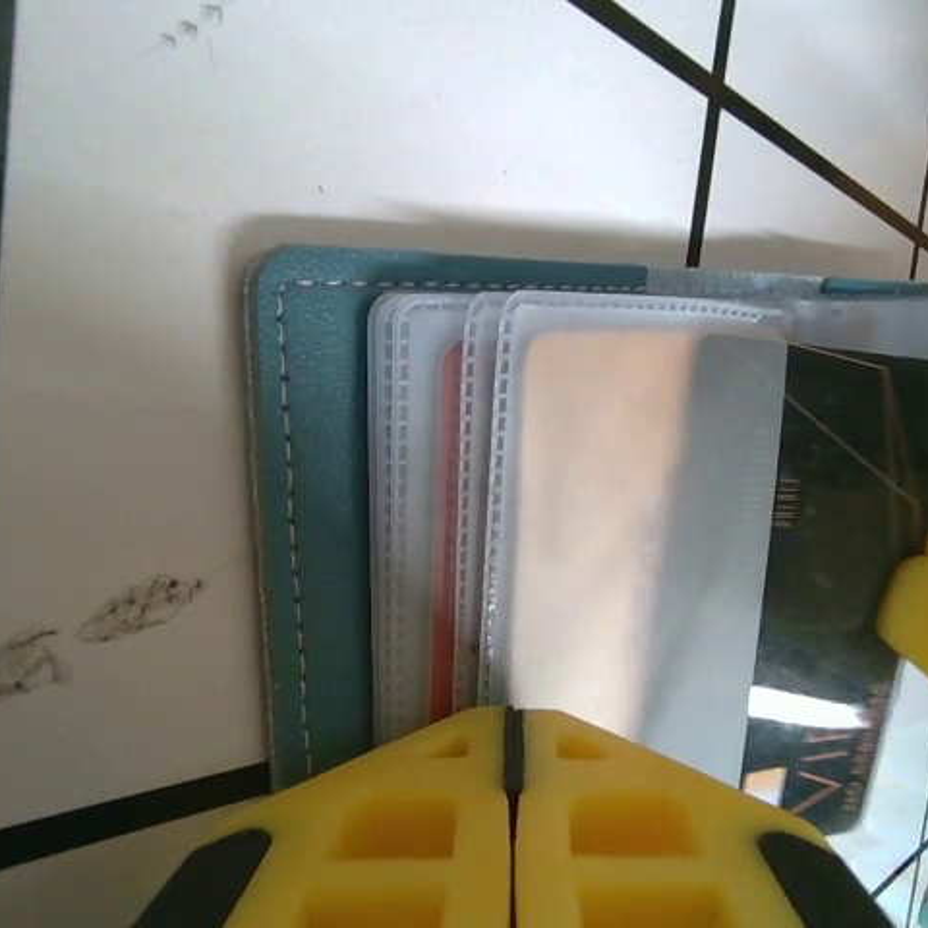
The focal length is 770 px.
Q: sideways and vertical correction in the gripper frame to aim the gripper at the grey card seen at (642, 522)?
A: 0.017 m right / 0.022 m up.
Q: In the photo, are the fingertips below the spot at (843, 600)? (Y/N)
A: Y.
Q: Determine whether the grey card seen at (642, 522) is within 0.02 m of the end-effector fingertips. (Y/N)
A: N.
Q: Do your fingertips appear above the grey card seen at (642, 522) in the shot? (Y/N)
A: N.
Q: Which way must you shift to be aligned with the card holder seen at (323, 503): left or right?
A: left
